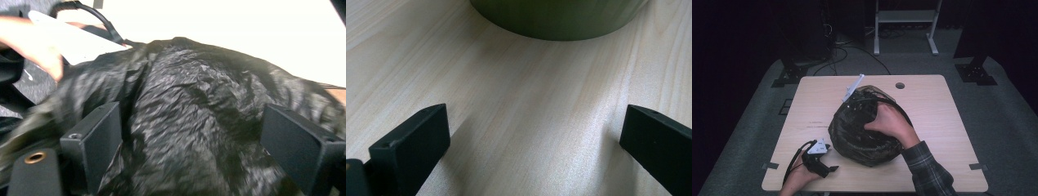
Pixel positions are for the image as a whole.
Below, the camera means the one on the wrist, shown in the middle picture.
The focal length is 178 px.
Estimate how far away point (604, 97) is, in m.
0.113
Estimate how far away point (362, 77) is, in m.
0.118
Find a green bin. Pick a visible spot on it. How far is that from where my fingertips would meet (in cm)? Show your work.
Where the fingertips would meet: pixel (533, 109), depth ~ 11.4 cm
Green bin: pixel (557, 19), depth ~ 11.3 cm
Forward = object depth - fingertip depth = 11.3 - 11.4 = -0.1 cm
Right of the fingertips ~ 1.5 cm
Down from the fingertips ~ -5.8 cm
Distance = sqrt(forward**2 + right**2 + down**2) = sqrt((-0.1)**2 + 1.5**2 + (-5.8)**2) = 6.0 cm
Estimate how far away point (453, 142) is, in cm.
9.9
